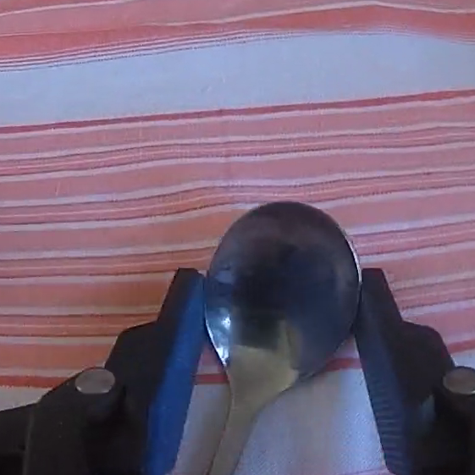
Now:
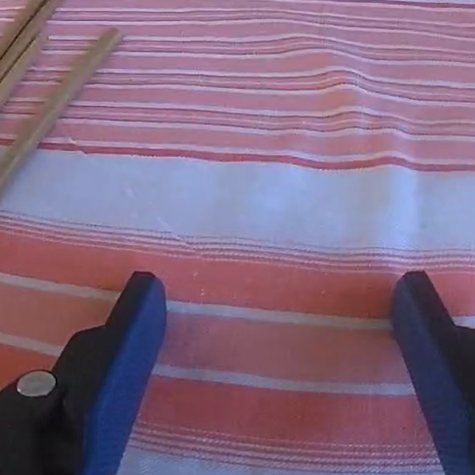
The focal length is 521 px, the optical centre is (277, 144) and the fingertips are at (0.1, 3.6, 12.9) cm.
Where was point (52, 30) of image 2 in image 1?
out of view
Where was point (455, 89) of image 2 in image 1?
[402, 232]
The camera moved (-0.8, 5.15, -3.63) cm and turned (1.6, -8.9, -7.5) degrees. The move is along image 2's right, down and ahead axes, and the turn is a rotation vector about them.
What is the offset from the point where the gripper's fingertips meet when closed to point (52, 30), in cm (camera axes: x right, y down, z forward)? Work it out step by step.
Same point in image 1: out of view, so can't triangulate
Estimated depth: about 19.0 cm
Right of the camera: about -8.9 cm
Down from the camera: about -4.6 cm
Offset = (right, down, depth) - fingertips = (-8.9, -4.6, 19.0) - (0.1, 3.6, 12.9) = (-9.0, -8.2, 6.1) cm
Is that point where the fingertips would close? no
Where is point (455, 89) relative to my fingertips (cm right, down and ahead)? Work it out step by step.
Same point in image 1: (402, 232)
Lens distortion: small
Corrected for the turn = (402, 232) rotated by (-1.6, 8.9, 7.5) degrees = (478, 274)
Disparity in y = 274 - 89 = 185 px
Pixels from centre = 274 - 144 = 130 px
Depth = (focal length * move down - pixels from centre * move ahead) / disparity = (521 * 5.15 - 130 * (-3.63)) / 185 = (2683.15 - (-471.9)) / 185 = 3155.05 / 185 = 17.1 cm
Right of the camera: about 6.1 cm
Down from the camera: about -1.9 cm
Offset = (right, down, depth) - fingertips = (6.1, -1.9, 17.1) - (0.1, 3.6, 12.9) = (6.0, -5.5, 4.2) cm
Is that point where the fingertips would close? no
